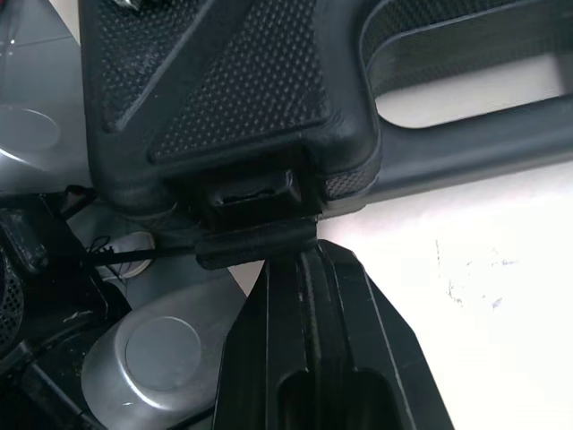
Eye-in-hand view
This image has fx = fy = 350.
Determine whether the spot at pixel <429, 210> or the latch at <254, 190> is closer to the camera.
Answer: The latch at <254, 190>.
Determine whether the spot at pixel <354, 408> or the spot at pixel <354, 236> is closer to the camera.
Answer: The spot at pixel <354, 408>.
Determine whether the case at <243, 89> or the spot at pixel <207, 363> is closer to the camera.
Answer: The case at <243, 89>.
Determine whether the spot at pixel <101, 36> or the spot at pixel <535, 266> is closer to the camera.
Answer: The spot at pixel <101, 36>.
Range to the spot at pixel <212, 122>?
Answer: 60 mm.
